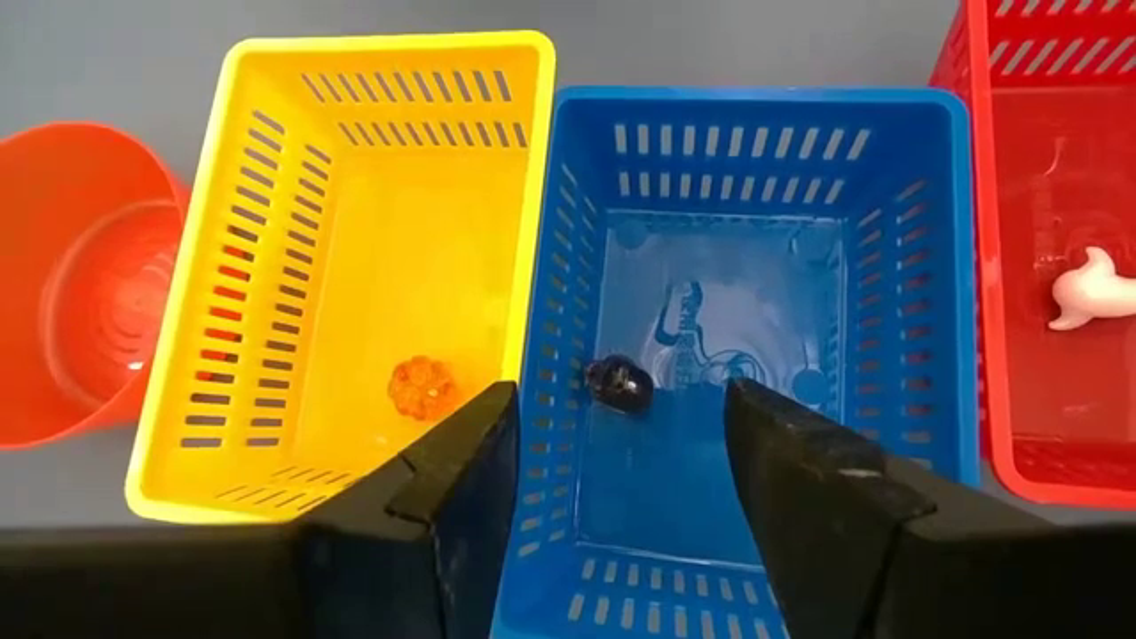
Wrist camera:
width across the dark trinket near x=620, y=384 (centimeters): 1.6
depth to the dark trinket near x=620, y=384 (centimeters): 19.0
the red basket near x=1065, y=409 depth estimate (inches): 7.0
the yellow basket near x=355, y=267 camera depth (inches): 9.1
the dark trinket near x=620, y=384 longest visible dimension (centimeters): 2.4
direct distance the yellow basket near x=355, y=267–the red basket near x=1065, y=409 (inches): 9.9
